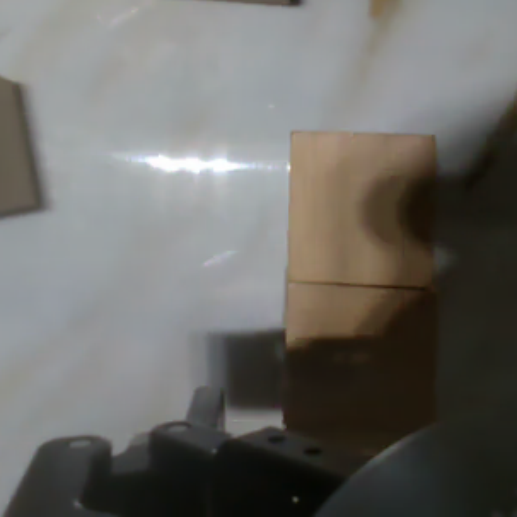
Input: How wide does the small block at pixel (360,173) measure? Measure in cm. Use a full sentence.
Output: Measured across, the small block at pixel (360,173) comes to 4.6 cm.
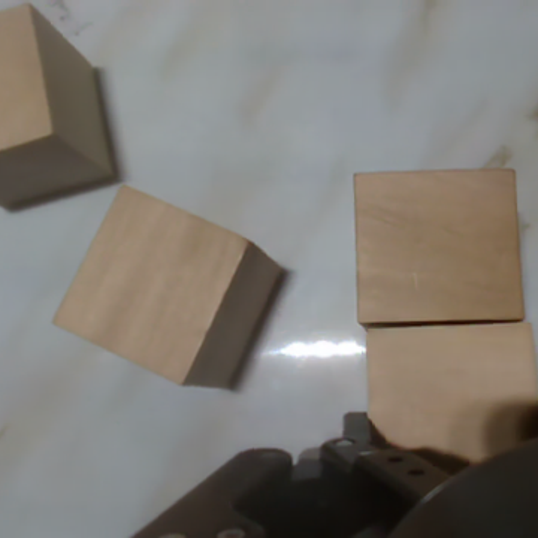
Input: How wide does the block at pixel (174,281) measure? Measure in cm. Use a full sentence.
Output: Measured across, the block at pixel (174,281) comes to 6.3 cm.
